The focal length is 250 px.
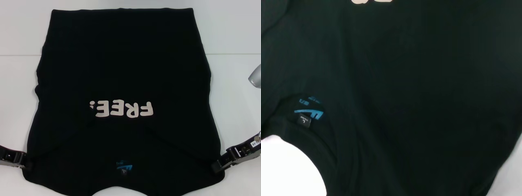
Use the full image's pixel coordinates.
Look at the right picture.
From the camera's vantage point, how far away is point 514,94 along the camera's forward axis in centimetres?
19.0

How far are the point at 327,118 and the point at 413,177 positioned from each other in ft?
0.404

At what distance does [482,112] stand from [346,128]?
141 mm

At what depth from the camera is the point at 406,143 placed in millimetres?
231

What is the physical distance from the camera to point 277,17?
356 mm

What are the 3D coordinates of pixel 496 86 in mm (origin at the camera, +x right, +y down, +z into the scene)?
(81, -9, 196)

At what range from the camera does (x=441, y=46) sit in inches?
8.79

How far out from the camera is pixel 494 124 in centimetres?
19.6

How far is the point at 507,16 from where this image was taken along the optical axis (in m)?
0.197

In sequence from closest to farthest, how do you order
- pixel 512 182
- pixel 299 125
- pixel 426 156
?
1. pixel 512 182
2. pixel 426 156
3. pixel 299 125

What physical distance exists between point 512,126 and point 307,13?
10.93 inches

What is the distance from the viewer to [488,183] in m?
0.196

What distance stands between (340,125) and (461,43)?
0.497ft

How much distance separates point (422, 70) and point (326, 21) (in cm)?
14.9

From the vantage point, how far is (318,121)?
11.53 inches

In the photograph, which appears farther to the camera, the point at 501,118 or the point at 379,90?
the point at 379,90

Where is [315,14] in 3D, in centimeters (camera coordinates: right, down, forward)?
(-9.9, -10.6, 31.6)

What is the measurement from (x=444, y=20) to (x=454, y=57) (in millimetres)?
37

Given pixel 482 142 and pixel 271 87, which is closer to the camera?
pixel 482 142

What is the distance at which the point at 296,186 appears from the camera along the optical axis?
29.7cm

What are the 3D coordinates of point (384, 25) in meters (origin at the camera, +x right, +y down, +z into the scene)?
(-0.010, -0.076, 0.259)

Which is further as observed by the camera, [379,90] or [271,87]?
[271,87]

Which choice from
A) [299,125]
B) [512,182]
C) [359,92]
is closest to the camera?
[512,182]
